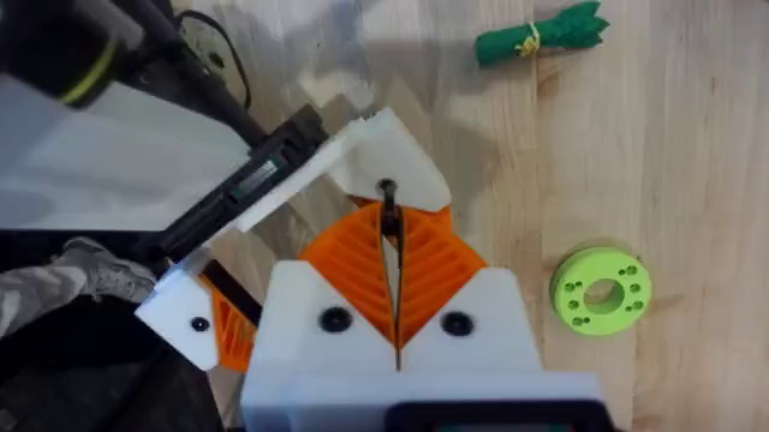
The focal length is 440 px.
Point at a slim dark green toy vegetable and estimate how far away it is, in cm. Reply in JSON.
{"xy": [542, 37], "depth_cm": 33.8}
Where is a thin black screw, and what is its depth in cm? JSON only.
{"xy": [389, 216], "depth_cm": 18.3}
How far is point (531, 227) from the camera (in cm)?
41.1
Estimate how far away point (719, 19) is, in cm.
35.3
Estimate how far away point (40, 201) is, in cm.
13.7
